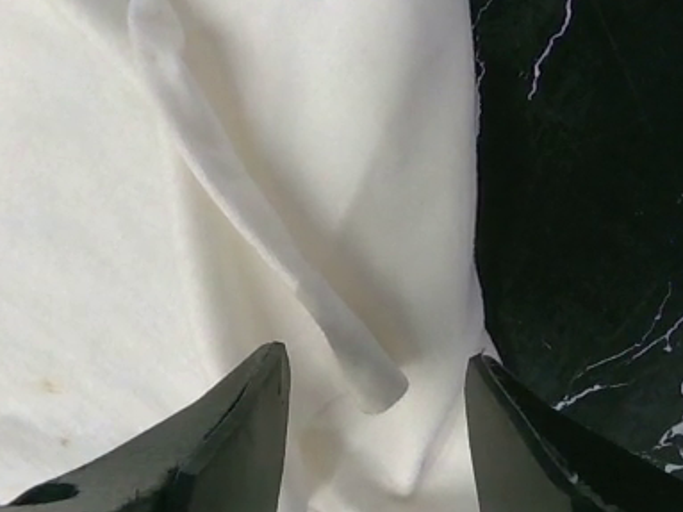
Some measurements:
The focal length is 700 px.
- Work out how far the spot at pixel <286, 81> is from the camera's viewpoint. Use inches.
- 5.8 in
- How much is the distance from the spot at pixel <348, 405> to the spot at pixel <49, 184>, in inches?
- 4.1 in
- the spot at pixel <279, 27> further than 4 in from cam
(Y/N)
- Y
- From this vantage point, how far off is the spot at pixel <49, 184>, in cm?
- 20.0 cm
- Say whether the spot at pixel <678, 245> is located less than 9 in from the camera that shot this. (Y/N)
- Y
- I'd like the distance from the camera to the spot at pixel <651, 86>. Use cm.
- 15.0 cm
